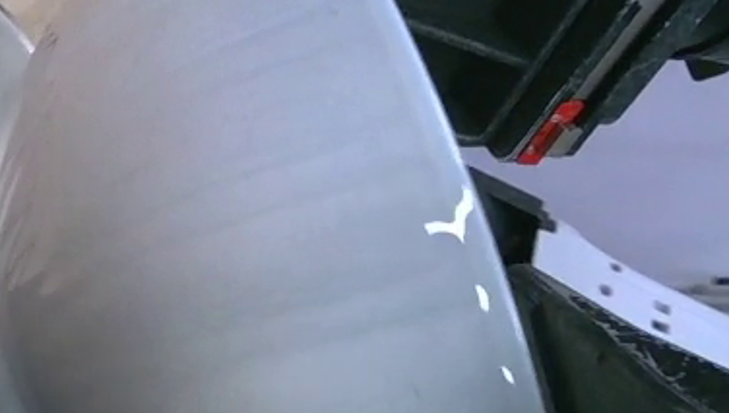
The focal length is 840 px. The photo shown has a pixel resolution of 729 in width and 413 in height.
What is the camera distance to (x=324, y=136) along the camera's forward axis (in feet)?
0.307

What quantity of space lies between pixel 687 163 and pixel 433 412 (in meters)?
0.621

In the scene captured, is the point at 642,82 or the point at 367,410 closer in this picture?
the point at 367,410

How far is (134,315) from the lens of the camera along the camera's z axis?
0.317ft

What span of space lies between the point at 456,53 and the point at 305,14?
9.8 centimetres

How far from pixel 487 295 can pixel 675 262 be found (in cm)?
67.3

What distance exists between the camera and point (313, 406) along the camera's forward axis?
0.094 m

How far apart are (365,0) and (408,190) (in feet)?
0.076

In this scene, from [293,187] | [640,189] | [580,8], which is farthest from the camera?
[640,189]

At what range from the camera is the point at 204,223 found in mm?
94

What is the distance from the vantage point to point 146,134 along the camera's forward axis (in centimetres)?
9.7

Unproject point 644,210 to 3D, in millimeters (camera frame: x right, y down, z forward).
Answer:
(225, 2, 702)

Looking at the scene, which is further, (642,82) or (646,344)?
(642,82)

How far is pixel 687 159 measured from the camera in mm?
664

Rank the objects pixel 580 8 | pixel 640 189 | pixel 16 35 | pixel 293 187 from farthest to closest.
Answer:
pixel 640 189 > pixel 16 35 > pixel 580 8 > pixel 293 187

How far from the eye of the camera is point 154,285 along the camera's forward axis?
95 millimetres

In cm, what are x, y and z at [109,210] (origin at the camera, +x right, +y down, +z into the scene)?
(-3.1, 0.0, 9.7)

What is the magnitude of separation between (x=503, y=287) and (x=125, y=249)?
4.4cm

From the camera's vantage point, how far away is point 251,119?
0.310ft

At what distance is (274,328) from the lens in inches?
3.67

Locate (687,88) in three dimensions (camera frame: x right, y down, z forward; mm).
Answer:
(236, -88, 631)

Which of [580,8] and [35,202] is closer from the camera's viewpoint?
[35,202]

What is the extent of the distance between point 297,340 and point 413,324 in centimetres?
1.3
